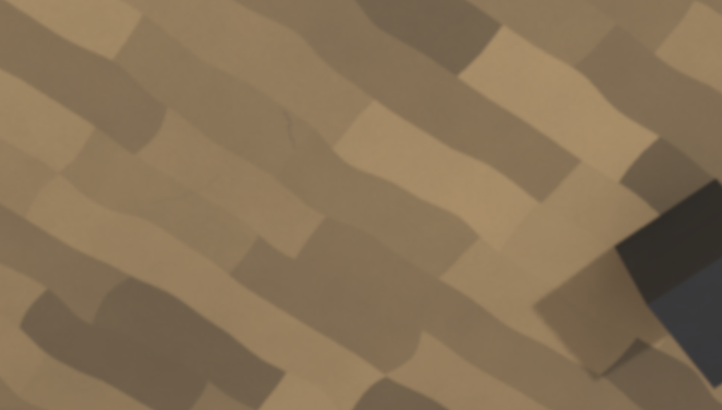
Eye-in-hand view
The point at (559, 136) — depth? Round it.
=> 24 centimetres
The cube at pixel (717, 283) — depth? Round it.
=> 23 centimetres
The point at (90, 6) — depth? Round it.
=> 23 centimetres
The point at (366, 110) — depth? Round it.
=> 24 centimetres
The point at (21, 381) — depth? Round it.
=> 26 centimetres
The point at (64, 4) — depth? Round it.
=> 23 centimetres
